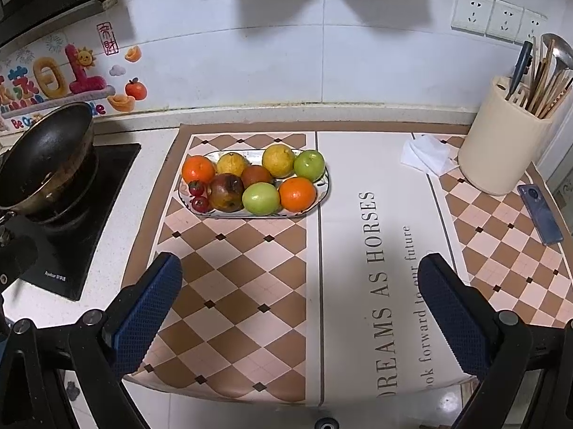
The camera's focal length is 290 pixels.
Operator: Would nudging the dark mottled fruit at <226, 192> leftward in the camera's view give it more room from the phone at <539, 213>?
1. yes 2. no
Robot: 1
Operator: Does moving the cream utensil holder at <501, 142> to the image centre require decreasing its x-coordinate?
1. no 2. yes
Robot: 2
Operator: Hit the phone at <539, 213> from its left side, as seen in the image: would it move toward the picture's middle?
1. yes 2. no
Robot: 2
